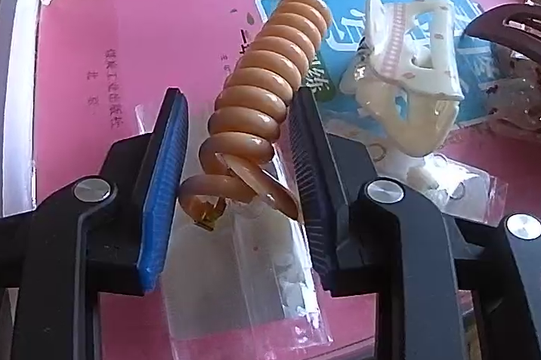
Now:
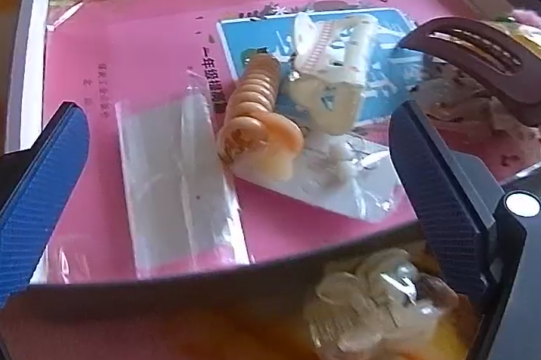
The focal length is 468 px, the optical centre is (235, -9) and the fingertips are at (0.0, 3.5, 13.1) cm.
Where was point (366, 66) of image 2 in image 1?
[455, 66]
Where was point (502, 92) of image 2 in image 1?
out of view
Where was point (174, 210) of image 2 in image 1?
[224, 269]
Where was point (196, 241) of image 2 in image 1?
[258, 314]
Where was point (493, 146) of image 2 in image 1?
out of view
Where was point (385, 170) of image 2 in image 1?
[473, 200]
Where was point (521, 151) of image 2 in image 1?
out of view
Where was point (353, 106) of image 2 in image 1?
[437, 118]
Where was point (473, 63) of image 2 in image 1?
out of view
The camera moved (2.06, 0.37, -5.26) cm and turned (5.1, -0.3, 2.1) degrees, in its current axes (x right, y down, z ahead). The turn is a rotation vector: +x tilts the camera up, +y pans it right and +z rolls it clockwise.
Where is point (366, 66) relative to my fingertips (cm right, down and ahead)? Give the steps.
Match in image 1: (455, 66)
Lens distortion: too large to triangulate
Estimated depth ≈ 19.5 cm
Right of the camera ≈ 5.7 cm
Down from the camera ≈ 3.2 cm
Offset = (right, down, depth) - fingertips = (5.7, 3.2, 19.5) - (0.0, 3.5, 13.1) = (5.7, -0.3, 6.4) cm
Between the fingers? no
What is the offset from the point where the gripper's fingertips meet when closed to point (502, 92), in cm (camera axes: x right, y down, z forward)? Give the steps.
Match in image 1: out of view, so can't triangulate
Estimated depth ≈ 18.5 cm
Right of the camera ≈ 12.2 cm
Down from the camera ≈ 4.6 cm
Offset = (right, down, depth) - fingertips = (12.2, 4.6, 18.5) - (0.0, 3.5, 13.1) = (12.2, 1.1, 5.4) cm
Between the fingers? no
